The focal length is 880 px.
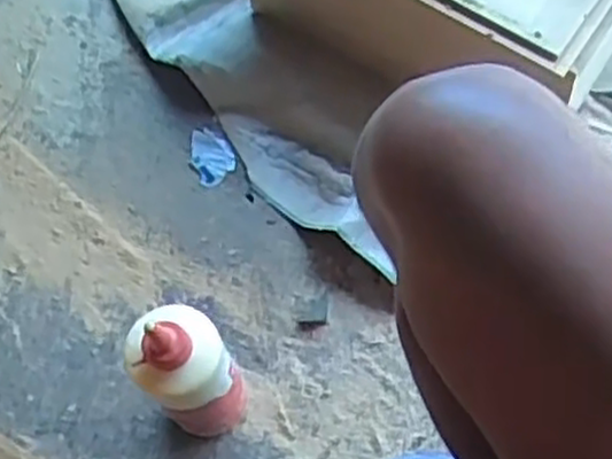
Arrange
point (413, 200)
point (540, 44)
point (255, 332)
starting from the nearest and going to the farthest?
point (413, 200) → point (540, 44) → point (255, 332)

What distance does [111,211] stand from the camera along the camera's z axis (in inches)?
33.93

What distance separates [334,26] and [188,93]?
161 millimetres

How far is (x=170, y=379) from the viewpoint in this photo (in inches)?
23.80

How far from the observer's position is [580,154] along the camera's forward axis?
386 mm

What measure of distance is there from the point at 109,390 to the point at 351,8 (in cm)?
41.5

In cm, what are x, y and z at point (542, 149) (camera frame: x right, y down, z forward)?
(10.4, -3.5, 38.1)

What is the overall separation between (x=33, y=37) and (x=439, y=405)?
26.39 inches

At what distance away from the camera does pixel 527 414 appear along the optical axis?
0.409 m

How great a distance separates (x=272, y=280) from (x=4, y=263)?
247 mm

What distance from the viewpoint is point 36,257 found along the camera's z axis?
33.10 inches

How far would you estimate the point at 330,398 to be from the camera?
769mm

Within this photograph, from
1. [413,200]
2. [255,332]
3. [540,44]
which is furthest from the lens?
[255,332]

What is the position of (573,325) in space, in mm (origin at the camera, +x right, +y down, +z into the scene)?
(119, 43, 382)

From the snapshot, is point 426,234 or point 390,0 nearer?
point 426,234

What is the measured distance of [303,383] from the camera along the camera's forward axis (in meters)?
0.777

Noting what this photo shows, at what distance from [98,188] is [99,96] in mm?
107

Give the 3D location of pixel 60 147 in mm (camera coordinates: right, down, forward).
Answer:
(-240, -81, 895)

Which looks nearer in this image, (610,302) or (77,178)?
(610,302)

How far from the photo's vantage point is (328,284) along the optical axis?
81.5 centimetres

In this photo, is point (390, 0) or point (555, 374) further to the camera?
point (390, 0)

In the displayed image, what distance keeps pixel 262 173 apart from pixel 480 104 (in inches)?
19.81

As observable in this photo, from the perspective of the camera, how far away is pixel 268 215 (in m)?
0.852
